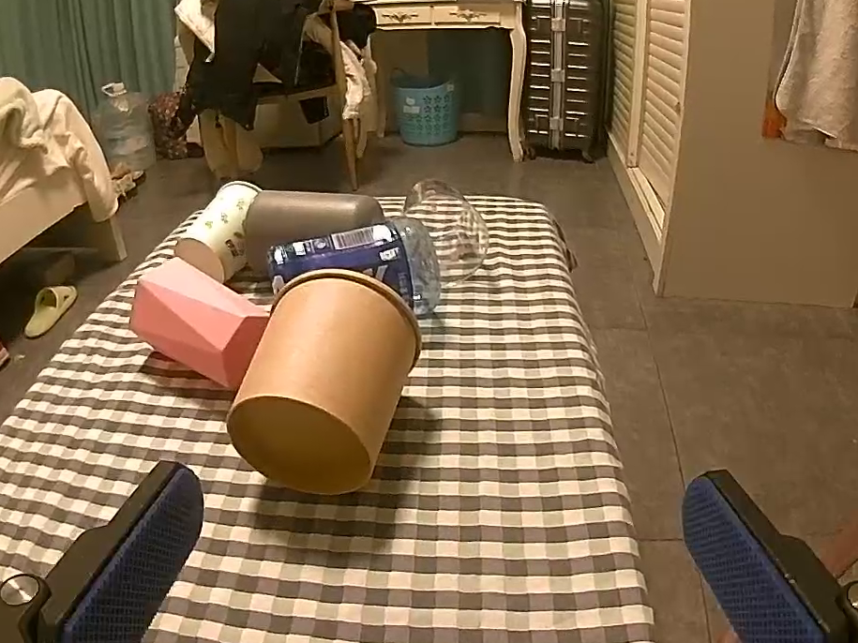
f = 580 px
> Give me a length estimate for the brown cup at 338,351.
roughly 117 millimetres
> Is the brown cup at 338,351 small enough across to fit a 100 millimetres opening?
yep
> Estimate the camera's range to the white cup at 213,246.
roughly 432 millimetres
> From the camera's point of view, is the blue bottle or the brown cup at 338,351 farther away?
the blue bottle
